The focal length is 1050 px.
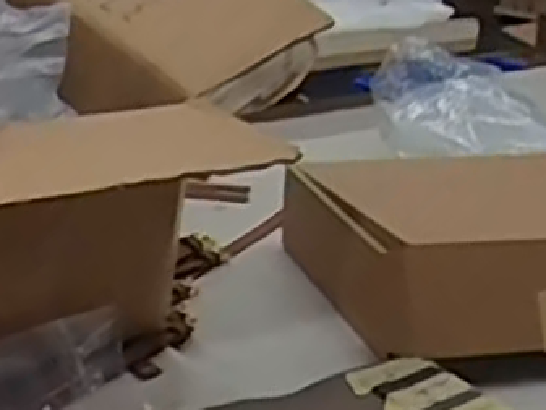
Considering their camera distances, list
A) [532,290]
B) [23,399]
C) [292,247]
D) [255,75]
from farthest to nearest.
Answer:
1. [292,247]
2. [532,290]
3. [255,75]
4. [23,399]

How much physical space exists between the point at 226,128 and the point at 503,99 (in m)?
0.758

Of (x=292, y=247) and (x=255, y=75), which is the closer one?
(x=255, y=75)

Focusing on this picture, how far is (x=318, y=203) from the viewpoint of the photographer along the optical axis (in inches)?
36.61

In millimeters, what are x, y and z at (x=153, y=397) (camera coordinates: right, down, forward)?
(-81, 130, 707)

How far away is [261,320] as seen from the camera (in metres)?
0.889

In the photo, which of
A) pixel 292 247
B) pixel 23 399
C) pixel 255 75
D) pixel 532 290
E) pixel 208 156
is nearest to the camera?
pixel 208 156

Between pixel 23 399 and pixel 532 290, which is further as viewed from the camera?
pixel 532 290

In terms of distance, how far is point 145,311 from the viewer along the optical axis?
2.517 feet

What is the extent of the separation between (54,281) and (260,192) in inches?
18.62

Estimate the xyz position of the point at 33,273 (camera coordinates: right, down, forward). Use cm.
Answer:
(-16.2, 4.6, 70.5)

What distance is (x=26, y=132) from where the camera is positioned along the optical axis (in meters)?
0.617

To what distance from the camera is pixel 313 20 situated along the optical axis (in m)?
0.757

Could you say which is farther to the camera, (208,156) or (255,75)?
(255,75)

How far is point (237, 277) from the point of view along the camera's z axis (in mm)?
965

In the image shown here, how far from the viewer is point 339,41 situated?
1568mm

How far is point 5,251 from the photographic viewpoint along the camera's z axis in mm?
685

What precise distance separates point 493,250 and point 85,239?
1.011 ft

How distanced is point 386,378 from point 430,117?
26.36 inches

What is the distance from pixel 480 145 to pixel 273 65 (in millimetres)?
596

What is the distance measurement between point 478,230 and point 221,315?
23.4cm

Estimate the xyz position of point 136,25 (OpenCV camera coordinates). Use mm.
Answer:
(-105, -138, 804)

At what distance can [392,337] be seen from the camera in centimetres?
84.1
